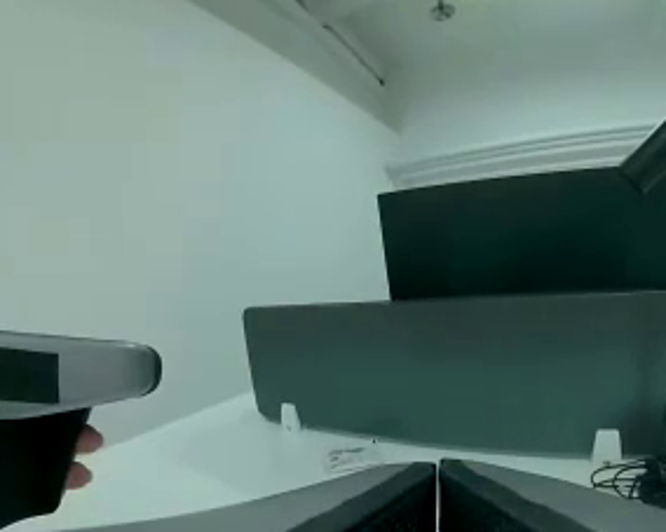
**Question:** What's the range from the camera to pixel <451, 277>?
**Answer:** 0.65 metres

**Question:** From this vantage point, how far off is pixel <162, 155>?
**Answer:** 1.60 metres

**Question:** distance from camera to pixel <390, 455>?
**Answer:** 0.53 metres

**Question:** Guess how far pixel <622, 24> is from the lens.
**Answer:** 2.16 metres

**Question:** please estimate depth for pixel <277, 137>
**Answer:** 2.21 metres

**Question:** If I'm looking through this camera, how far away is pixel <216, 200>?
**Answer:** 1.82 metres

**Question:** At what distance from the camera does pixel <556, 291> appear?
**Answer:** 0.54 metres

